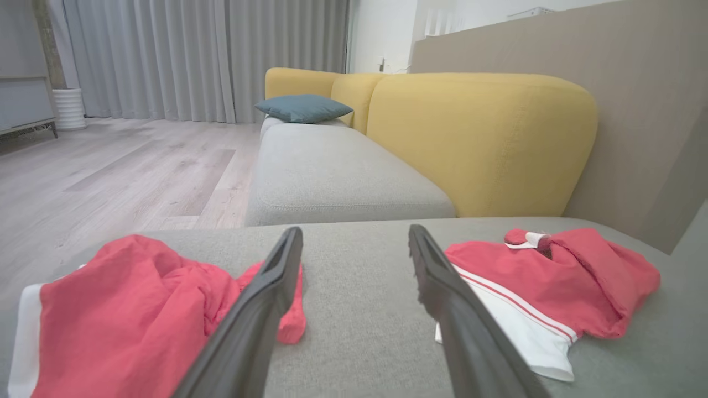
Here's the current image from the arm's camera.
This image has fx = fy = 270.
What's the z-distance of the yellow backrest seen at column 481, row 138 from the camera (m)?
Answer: 0.72
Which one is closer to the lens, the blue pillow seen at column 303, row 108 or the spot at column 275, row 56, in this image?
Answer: blue pillow seen at column 303, row 108
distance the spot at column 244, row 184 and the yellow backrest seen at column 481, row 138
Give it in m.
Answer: 1.32
